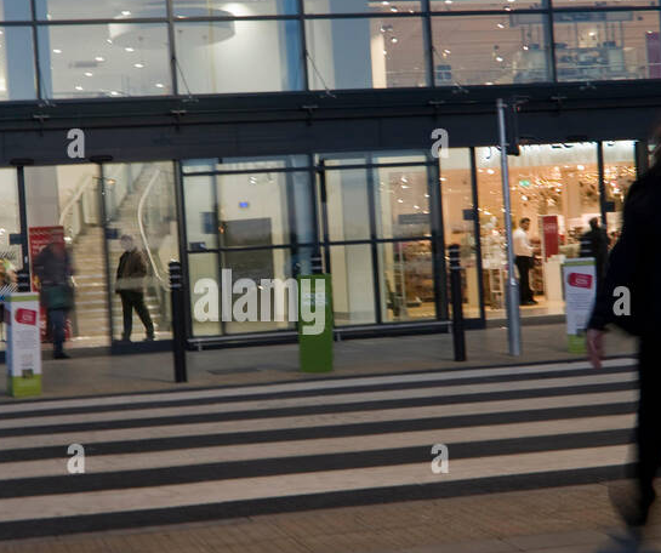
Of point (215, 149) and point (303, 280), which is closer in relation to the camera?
point (303, 280)

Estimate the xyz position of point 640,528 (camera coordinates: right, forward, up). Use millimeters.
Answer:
(1470, 6513, -1195)

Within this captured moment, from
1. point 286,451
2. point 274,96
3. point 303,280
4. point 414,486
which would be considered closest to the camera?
point 414,486

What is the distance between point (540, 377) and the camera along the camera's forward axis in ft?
46.5

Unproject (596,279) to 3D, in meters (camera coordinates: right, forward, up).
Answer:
(3.59, 18.77, -0.05)

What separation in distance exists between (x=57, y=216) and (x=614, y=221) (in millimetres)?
9276

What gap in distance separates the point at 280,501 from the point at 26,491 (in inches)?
69.6

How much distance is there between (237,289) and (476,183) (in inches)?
170

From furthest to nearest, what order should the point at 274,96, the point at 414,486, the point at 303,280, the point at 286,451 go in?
the point at 274,96 > the point at 303,280 > the point at 286,451 > the point at 414,486

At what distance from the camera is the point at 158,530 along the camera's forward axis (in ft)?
24.1

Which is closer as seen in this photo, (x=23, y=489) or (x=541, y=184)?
(x=23, y=489)

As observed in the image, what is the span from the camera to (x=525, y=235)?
24.3 meters

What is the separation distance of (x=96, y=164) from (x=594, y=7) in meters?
9.16

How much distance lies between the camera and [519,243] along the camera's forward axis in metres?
24.4

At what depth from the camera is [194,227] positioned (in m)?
21.6

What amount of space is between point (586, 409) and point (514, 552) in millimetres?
5190

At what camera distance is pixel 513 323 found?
56.0 feet

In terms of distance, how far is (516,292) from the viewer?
17.2 m

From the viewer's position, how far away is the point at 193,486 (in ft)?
28.2

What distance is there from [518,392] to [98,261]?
407 inches

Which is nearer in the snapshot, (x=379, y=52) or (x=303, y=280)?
(x=303, y=280)

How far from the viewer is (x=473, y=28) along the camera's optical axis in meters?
23.5

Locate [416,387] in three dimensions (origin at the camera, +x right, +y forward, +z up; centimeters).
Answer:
(87, 1383, -112)
